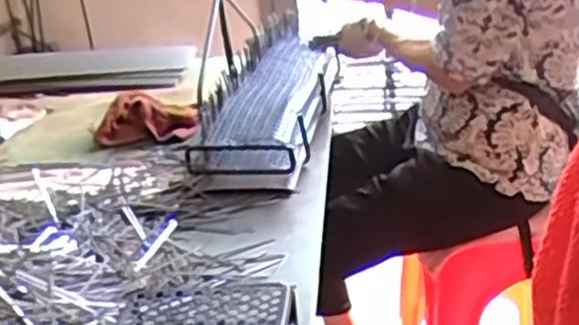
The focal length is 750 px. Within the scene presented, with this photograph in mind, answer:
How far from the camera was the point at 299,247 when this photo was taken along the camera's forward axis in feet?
3.003

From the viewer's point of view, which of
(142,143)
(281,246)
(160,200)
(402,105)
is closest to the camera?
(281,246)

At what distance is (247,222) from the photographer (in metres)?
0.982

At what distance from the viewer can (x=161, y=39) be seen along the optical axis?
2.012 meters

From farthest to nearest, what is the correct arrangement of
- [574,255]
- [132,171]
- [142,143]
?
[142,143] > [132,171] > [574,255]

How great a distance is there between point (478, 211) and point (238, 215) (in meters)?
0.383

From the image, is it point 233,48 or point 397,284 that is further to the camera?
point 397,284

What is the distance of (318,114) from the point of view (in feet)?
4.255

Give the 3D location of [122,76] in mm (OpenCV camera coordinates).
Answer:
(-377, -194, 1694)

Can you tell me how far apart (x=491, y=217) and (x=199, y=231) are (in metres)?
0.468

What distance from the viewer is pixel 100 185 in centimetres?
112.5

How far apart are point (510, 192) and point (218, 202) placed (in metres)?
0.447

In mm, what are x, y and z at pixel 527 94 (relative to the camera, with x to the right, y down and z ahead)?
(359, -103, 1122)

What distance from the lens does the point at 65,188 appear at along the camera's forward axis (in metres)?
1.134

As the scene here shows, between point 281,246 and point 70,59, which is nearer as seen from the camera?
point 281,246

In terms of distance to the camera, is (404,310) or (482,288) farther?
(404,310)

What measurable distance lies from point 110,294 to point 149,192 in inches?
10.60

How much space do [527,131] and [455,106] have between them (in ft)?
0.381

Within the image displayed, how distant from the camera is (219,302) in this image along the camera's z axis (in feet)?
2.176

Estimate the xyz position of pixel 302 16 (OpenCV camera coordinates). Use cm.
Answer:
(3.1, -34.7, 178.1)

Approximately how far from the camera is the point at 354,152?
1.384 m

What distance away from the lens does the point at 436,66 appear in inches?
45.66

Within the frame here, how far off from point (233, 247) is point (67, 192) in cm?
32.9
